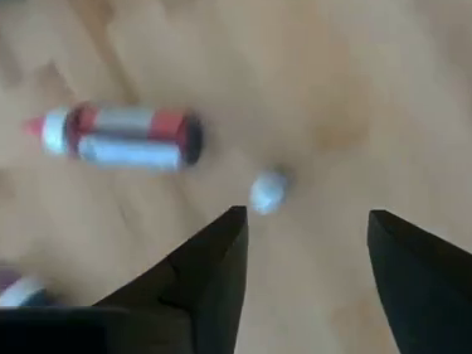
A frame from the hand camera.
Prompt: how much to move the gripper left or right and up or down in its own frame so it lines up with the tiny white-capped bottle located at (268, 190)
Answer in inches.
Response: 0.5 inches to the left; 2.3 inches down

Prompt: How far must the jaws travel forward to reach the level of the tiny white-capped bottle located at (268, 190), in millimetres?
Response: Approximately 141 millimetres

